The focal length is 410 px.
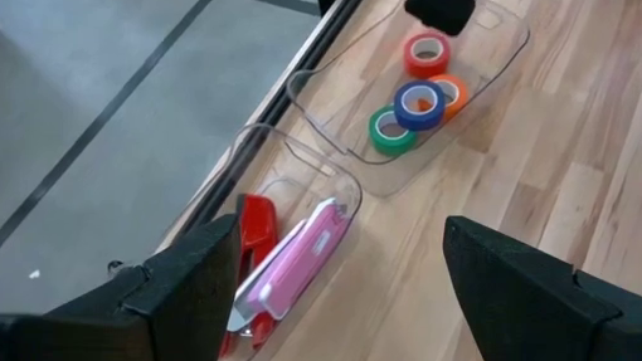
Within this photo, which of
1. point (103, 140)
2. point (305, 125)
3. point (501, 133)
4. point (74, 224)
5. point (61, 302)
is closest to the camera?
point (501, 133)

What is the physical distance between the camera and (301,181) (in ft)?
1.757

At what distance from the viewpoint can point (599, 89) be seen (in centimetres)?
51.9

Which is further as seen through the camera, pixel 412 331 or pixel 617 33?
pixel 617 33

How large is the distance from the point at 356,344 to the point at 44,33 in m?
2.675

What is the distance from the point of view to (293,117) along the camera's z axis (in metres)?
0.586

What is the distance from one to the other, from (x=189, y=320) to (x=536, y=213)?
0.474 meters

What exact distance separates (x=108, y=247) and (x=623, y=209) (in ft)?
5.260

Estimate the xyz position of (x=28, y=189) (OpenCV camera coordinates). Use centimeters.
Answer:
(-131.1, 4.0, 176.4)

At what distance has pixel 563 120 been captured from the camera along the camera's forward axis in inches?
20.04

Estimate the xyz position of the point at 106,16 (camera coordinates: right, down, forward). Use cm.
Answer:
(-122.3, -93.2, 223.9)

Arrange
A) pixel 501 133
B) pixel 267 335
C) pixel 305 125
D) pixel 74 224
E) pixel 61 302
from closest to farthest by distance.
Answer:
pixel 267 335, pixel 501 133, pixel 305 125, pixel 61 302, pixel 74 224

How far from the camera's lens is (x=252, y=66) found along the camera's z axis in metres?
1.838

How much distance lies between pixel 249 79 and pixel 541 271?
1826mm

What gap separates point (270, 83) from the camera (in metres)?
1.766

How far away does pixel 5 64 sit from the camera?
7.237 feet

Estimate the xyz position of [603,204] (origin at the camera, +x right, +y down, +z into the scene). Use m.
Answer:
(0.310, 0.026, 0.455)

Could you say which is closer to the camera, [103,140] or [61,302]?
[61,302]

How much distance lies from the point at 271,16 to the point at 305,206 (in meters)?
1.692

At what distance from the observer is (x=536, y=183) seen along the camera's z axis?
0.479 metres

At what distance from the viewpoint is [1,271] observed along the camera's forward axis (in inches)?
62.76

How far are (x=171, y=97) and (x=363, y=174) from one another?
156.5 cm

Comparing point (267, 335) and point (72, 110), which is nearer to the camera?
point (267, 335)
